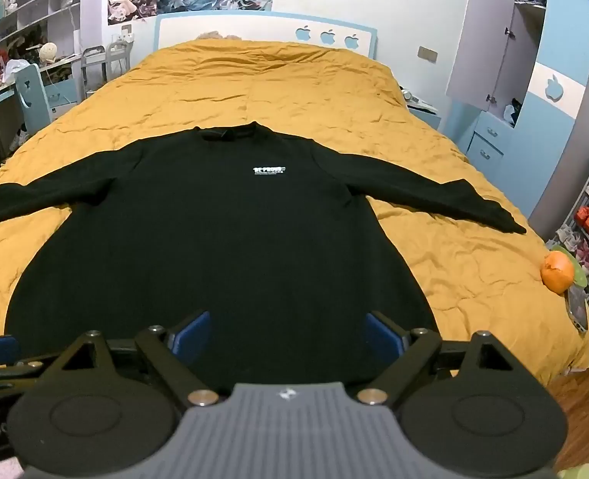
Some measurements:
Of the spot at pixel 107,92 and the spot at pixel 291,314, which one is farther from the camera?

the spot at pixel 107,92

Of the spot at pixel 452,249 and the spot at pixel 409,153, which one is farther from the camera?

the spot at pixel 409,153

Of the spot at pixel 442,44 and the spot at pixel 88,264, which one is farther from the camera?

the spot at pixel 442,44

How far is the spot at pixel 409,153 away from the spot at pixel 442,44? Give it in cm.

191.0 cm

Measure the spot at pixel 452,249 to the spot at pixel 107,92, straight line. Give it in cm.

154.1 cm

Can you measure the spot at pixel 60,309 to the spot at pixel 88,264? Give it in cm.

8.1 cm

